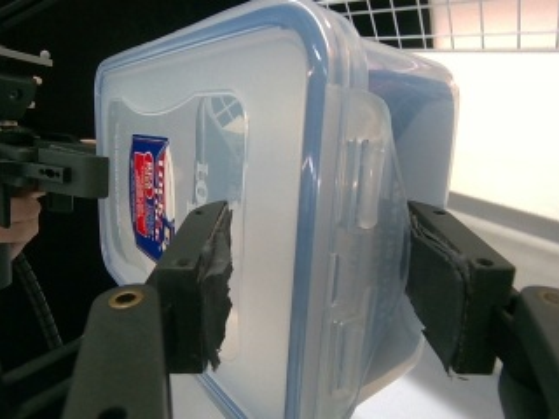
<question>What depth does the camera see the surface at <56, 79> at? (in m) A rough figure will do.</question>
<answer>1.00</answer>
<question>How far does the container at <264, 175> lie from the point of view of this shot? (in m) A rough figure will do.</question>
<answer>0.09</answer>
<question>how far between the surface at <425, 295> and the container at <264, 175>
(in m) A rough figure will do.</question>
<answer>0.05</answer>
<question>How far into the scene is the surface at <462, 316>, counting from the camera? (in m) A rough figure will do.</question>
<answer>0.07</answer>
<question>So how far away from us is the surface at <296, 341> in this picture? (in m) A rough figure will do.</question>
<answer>0.08</answer>
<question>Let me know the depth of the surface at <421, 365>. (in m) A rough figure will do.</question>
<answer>0.34</answer>
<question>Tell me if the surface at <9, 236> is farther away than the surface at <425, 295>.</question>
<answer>yes</answer>
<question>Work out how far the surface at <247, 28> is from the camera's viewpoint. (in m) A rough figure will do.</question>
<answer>0.09</answer>
